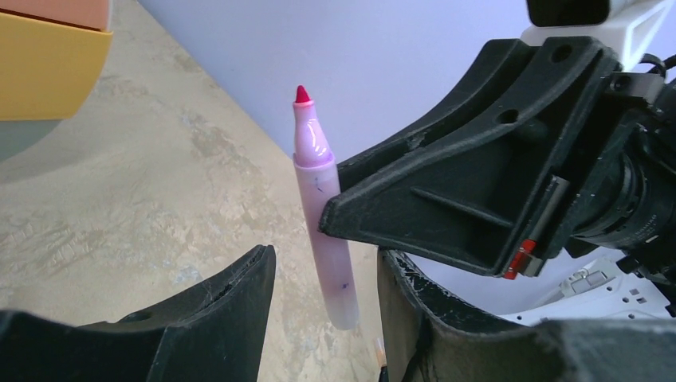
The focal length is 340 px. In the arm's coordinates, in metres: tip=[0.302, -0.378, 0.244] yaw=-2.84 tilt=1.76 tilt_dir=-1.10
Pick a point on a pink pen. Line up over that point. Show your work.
Pink pen: pixel (313, 155)
Where the gripper would land: (325, 249)
Error right in the image ~ -0.036 m
Error up in the image ~ -0.008 m (measured parallel to the ground, though from here the point appears above the landing spot)
Image right, in the arm's axes = (cos(yaw), sin(yaw)) = (cos(-2.84), sin(-2.84)) = (-0.955, -0.297)
Image up, in the arm's axes = (-sin(yaw), cos(yaw)) = (0.297, -0.955)
Move = error right * image right + error up * image up = -0.036 * (-0.955, -0.297) + (-0.008) * (0.297, -0.955) = (0.032, 0.018) m
Target = tip + move = (0.302, -0.378) + (0.032, 0.018) = (0.334, -0.360) m
Length of the move = sqrt(0.032**2 + 0.018**2) = 0.037 m
Lined up before moving (within 0.02 m)? 0.037 >= 0.02, so no
